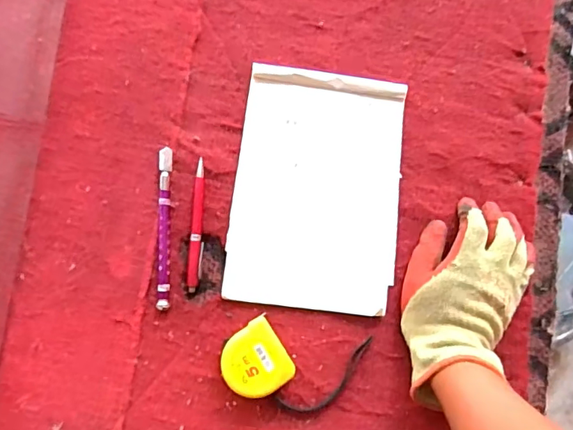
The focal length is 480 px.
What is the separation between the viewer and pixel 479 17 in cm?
58.0

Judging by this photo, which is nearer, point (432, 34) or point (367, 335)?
point (367, 335)

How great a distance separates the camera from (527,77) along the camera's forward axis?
0.575 metres

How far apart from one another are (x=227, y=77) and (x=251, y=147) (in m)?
0.087

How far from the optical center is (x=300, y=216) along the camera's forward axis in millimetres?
527

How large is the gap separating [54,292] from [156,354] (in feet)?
0.405

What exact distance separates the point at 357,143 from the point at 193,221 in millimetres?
204

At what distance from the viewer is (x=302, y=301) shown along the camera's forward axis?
0.516 metres

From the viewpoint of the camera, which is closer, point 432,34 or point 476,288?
point 476,288

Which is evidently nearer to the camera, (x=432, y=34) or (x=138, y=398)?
(x=138, y=398)

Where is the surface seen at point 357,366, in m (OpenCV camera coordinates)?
(0.077, 0.164, 0.512)

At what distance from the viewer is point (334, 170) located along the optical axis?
537 millimetres

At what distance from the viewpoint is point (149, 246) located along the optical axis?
50.8cm

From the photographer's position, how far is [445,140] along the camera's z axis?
55.7 centimetres

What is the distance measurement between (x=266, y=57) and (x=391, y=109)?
0.155 meters

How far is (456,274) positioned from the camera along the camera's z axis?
48.1 cm

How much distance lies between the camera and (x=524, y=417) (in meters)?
0.361

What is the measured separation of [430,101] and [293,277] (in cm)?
26.3

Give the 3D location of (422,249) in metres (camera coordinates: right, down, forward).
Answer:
(0.149, 0.038, 0.520)

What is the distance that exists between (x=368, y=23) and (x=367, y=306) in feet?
1.080

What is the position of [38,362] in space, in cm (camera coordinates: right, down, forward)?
(-24.9, 14.8, 48.6)
